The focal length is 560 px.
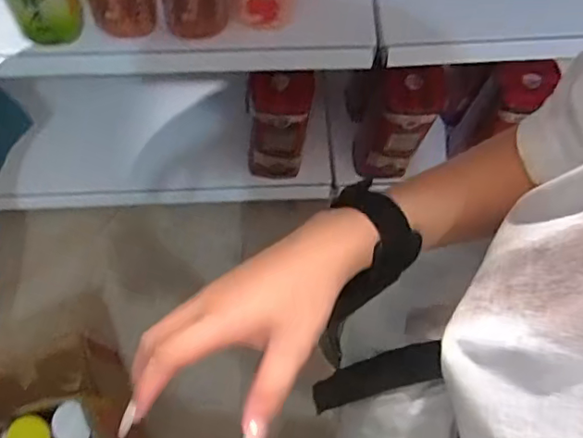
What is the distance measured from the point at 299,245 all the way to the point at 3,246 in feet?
4.10

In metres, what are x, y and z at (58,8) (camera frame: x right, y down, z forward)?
(-0.345, -0.308, 0.811)

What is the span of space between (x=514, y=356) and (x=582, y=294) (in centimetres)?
4.0

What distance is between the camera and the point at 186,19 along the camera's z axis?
34.19 inches

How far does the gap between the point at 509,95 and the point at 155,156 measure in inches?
31.11

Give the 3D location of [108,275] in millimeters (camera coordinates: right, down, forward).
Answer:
(-507, 156, 1484)

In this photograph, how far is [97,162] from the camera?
4.322ft

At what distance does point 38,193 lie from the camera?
49.50 inches

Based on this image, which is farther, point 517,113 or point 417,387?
point 517,113

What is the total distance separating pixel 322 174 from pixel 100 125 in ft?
1.78

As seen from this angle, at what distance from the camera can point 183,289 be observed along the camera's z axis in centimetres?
156.3

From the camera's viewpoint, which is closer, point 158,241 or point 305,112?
point 305,112

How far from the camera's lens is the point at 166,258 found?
1.54 m

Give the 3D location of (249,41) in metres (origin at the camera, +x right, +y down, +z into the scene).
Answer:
(-0.072, -0.283, 0.914)

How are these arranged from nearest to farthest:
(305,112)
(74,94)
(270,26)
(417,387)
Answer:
(417,387)
(270,26)
(305,112)
(74,94)

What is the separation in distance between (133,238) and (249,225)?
32.4 centimetres

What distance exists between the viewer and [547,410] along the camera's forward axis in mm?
244

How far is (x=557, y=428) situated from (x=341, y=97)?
1.16 metres

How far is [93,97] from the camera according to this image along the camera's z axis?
4.137ft

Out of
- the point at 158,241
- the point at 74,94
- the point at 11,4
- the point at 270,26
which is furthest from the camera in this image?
the point at 158,241

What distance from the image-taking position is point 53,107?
123.3cm

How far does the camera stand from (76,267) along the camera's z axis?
4.732 ft

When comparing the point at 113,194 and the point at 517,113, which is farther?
the point at 113,194
